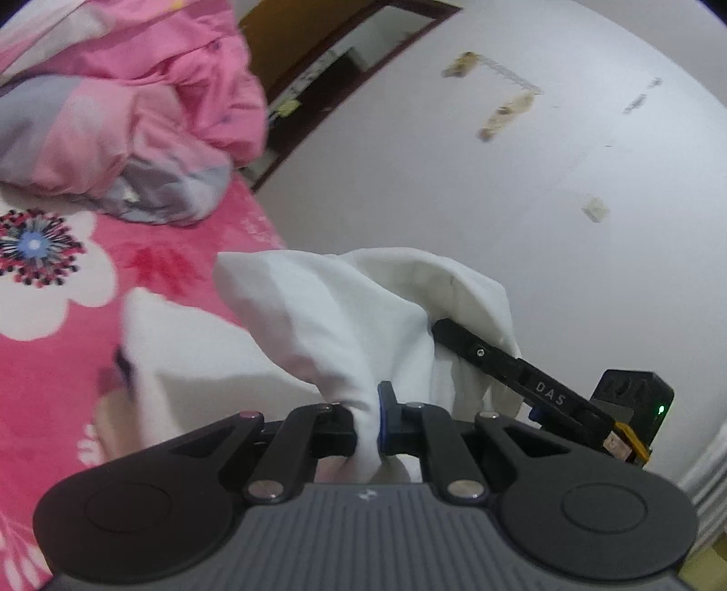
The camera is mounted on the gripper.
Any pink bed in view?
yes
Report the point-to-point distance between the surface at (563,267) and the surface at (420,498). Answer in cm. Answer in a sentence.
A string stretched from the surface at (563,267) to the surface at (420,498) would measure 137.9 centimetres.
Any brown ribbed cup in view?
no
